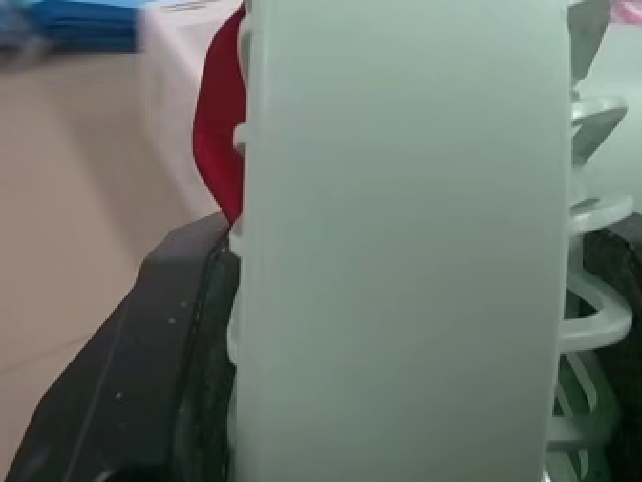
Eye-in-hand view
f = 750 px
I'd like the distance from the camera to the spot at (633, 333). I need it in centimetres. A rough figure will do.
7 cm
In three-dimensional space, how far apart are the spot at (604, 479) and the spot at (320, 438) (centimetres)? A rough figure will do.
3 cm
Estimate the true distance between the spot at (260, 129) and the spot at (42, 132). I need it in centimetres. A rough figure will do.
40 cm
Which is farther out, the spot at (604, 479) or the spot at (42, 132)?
the spot at (42, 132)
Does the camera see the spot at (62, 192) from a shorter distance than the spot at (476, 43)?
no
